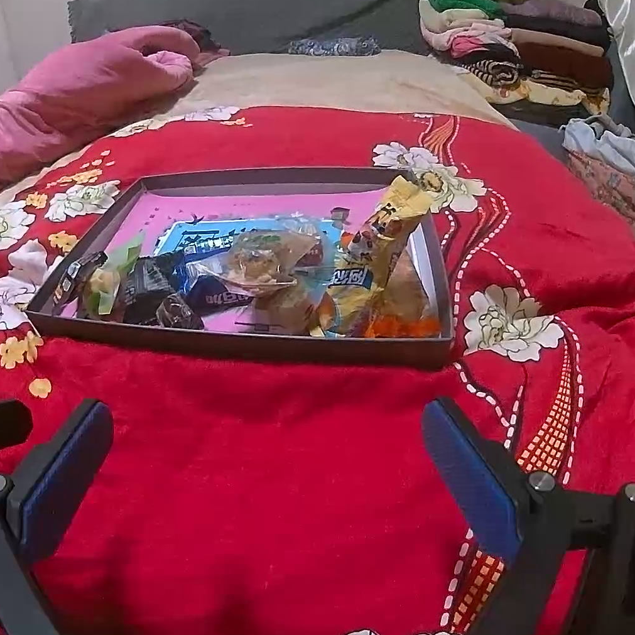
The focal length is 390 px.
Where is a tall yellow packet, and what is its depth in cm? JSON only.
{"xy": [363, 268], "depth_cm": 22.3}
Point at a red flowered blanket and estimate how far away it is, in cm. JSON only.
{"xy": [265, 515], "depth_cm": 16.7}
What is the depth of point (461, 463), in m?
0.082
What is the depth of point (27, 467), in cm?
7.1
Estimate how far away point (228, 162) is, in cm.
49.2
